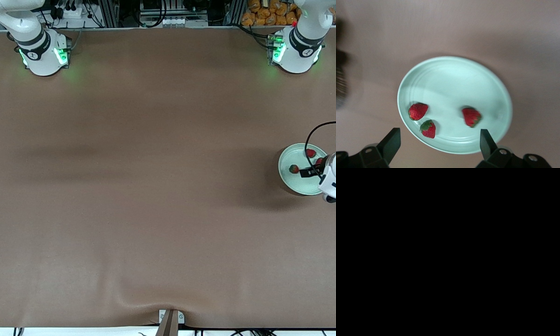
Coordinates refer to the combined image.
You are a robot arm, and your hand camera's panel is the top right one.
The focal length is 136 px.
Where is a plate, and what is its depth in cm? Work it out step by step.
Position in the image: (490, 87)
Endpoints: (398, 88), (510, 122)
Apparent span = sqrt((510 - 398)^2 + (122 - 88)^2) = 117 px
True span ≈ 20.1 cm
Depth = focal length * true span / apparent span = 136 * 20.1 / 117 = 23.4 cm
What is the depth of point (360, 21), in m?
0.230
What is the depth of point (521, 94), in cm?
22.7
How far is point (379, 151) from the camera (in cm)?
11.1
